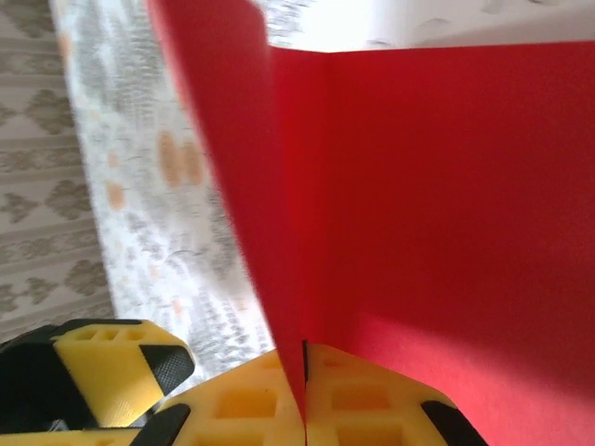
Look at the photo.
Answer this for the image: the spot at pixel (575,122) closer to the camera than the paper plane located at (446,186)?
Yep.

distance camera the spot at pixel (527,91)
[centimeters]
Around 7.5 centimeters.

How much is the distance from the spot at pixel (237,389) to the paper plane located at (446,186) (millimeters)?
Around 68 millimeters.

